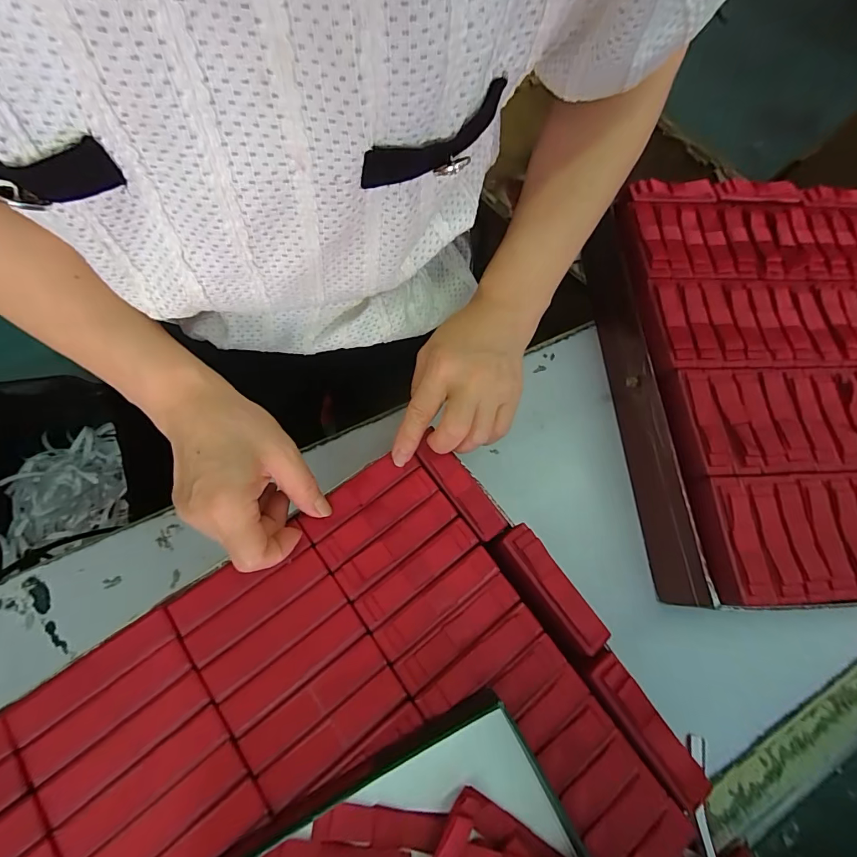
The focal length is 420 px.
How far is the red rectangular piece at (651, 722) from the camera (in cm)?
24.8
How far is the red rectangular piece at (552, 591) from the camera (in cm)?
27.5
